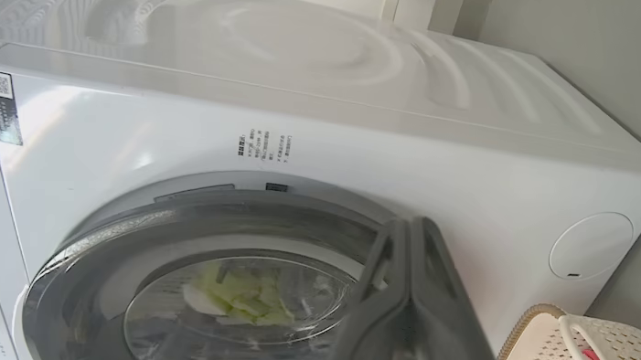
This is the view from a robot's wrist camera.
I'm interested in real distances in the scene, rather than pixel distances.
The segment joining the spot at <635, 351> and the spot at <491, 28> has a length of 829mm.
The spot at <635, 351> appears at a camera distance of 365mm.
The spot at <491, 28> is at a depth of 1002mm.
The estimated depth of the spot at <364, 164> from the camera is 418mm.
